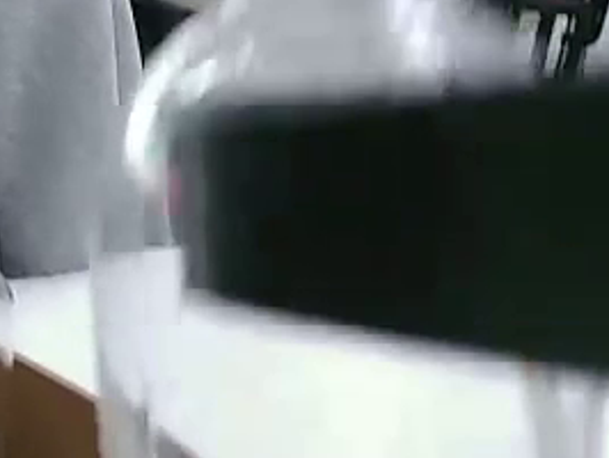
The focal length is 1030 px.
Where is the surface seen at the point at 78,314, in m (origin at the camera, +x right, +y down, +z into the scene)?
(-0.114, 0.043, 0.515)

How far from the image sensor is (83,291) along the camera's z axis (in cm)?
54.0

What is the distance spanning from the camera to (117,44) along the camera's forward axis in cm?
55.1

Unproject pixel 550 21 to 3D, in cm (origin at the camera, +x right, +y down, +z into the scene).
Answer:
(44.2, -37.0, 193.5)

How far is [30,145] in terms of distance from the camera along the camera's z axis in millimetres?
528

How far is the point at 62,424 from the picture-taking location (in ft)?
1.111

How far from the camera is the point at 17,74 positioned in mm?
515

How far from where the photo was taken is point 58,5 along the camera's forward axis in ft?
1.695

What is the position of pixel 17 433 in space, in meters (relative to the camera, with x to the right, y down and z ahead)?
(-0.101, 0.071, 0.353)

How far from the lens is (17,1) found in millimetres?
501

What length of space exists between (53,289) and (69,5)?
0.471 ft

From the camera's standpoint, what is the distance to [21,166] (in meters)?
0.528

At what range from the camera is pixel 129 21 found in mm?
562
